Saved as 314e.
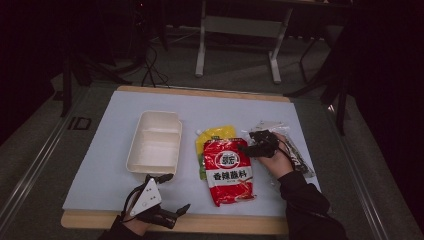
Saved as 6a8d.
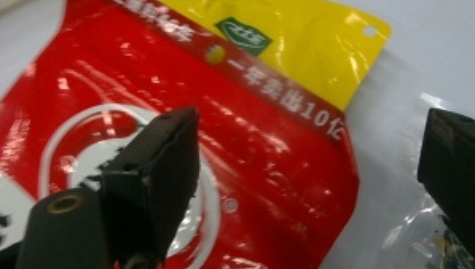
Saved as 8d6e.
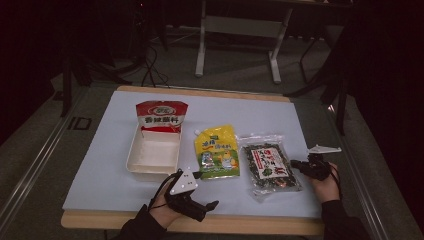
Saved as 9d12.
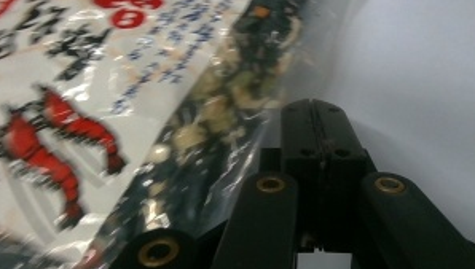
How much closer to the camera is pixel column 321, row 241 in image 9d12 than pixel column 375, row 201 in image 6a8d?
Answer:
8.6 cm.
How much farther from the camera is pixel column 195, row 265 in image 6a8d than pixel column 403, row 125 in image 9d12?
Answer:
2.6 cm.
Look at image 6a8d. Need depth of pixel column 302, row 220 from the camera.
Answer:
12.6 cm.
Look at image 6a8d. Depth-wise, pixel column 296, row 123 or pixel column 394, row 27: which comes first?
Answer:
Pixel column 296, row 123.
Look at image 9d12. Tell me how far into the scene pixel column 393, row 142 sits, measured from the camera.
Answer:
10.8 cm.
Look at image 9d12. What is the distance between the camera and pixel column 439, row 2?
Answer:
12.4 cm.
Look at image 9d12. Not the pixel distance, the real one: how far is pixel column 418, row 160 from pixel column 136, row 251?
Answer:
8.6 cm.
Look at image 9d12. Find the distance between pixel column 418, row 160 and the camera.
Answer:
10.4 cm.
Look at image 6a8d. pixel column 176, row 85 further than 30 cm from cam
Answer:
No.
